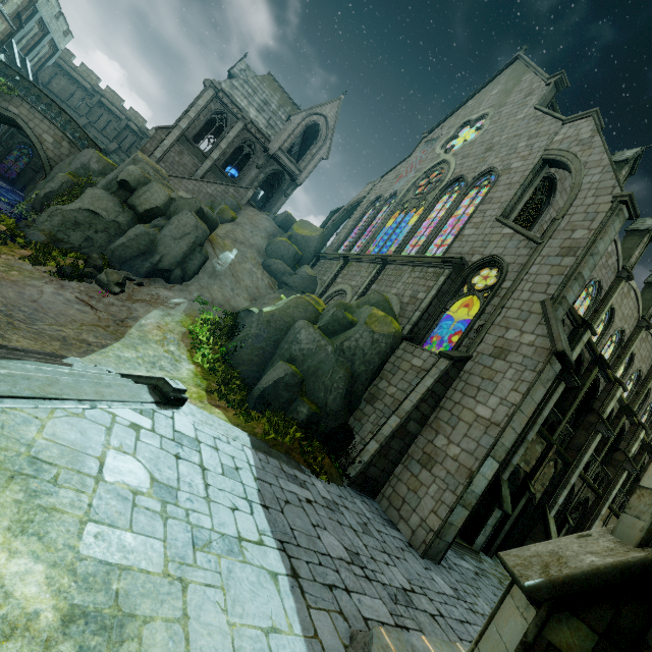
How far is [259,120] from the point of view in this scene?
3178cm

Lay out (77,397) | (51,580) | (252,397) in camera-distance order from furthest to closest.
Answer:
(252,397)
(77,397)
(51,580)

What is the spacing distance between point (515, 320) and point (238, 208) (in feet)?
79.9

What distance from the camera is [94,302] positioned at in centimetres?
1273

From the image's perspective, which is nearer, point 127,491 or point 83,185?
point 127,491

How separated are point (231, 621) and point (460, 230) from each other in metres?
18.3

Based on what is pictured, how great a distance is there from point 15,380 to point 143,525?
286cm

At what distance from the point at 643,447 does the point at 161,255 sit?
1344 inches

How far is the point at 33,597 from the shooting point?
2588mm

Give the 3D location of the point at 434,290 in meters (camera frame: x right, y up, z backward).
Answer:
(5.15, 1.67, -15.47)

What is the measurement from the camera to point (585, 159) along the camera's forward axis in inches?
558

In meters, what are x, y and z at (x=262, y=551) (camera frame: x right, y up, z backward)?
(-0.98, -3.46, -4.99)

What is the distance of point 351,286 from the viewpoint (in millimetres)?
22188

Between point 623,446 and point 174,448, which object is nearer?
point 174,448

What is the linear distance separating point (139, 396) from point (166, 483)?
252 cm

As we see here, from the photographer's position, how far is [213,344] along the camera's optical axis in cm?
1477

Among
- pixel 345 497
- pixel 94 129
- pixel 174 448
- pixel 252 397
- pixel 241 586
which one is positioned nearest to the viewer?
pixel 241 586

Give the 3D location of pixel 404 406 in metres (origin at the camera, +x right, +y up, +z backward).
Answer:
(2.89, -2.97, -11.95)

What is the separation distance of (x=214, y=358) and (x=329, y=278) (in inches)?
516

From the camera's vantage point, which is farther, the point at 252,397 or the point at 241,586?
the point at 252,397

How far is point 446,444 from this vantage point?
1114 cm

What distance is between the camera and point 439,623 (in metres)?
6.65

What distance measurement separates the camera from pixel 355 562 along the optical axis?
6609mm
